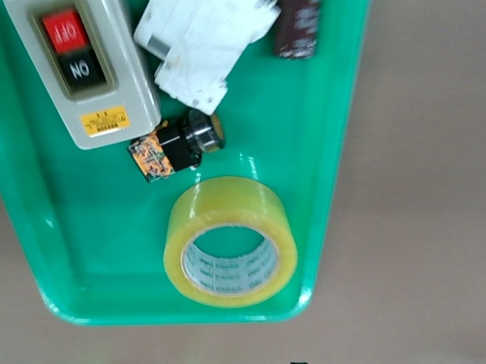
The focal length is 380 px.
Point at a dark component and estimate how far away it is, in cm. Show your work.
Location: (298, 27)
Endpoints: (277, 24), (316, 27)
Size in pixels = √((316 - 277)² + (27 - 24)²) = 39 px
True size ≈ 2.4 cm
Depth = focal length · true size / size in pixels = 380 · 2.4 / 39 = 23.4 cm
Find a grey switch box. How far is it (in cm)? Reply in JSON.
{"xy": [80, 66], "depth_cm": 21.7}
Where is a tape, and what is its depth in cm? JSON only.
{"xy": [229, 242], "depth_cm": 36.5}
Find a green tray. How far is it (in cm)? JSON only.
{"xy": [114, 235], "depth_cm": 35.8}
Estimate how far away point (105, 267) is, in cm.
38.3
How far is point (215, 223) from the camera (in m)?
0.290
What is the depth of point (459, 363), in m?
0.488
